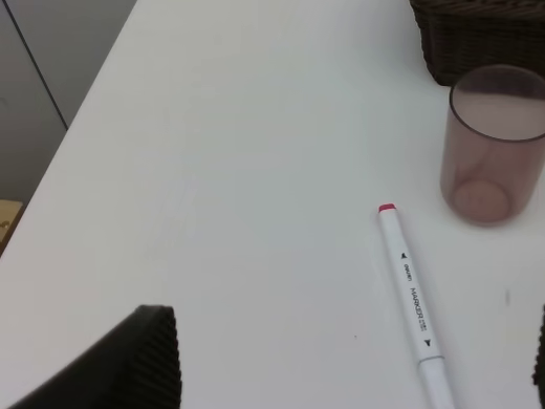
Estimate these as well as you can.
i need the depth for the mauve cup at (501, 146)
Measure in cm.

roughly 34.3 cm

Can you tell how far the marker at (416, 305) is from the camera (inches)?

roughly 14.1 in

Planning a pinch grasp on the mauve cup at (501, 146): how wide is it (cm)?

roughly 5.9 cm

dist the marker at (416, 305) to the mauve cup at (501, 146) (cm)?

roughly 10.0 cm

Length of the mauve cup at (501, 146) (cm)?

roughly 10.1 cm

